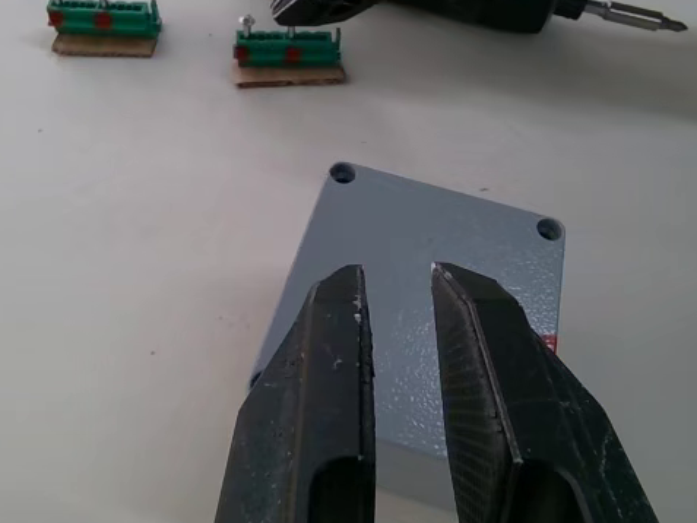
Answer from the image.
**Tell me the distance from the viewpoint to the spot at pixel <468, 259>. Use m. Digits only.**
0.160

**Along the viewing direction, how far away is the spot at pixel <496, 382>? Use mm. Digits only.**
67

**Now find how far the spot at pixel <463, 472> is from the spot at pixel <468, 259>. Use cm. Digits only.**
9.1

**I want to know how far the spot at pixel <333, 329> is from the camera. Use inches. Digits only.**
2.9

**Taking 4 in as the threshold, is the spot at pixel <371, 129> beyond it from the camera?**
yep

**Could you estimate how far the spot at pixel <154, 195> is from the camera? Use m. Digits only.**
0.228

